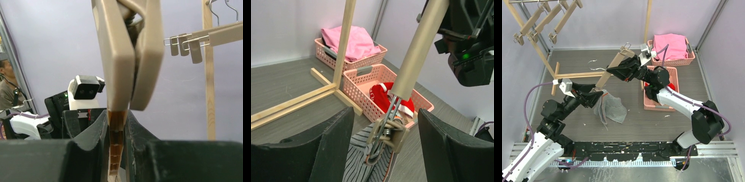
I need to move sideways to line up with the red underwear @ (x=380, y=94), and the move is 2.0 cm left.
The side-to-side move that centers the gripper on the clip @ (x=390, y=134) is 0.5 cm right.
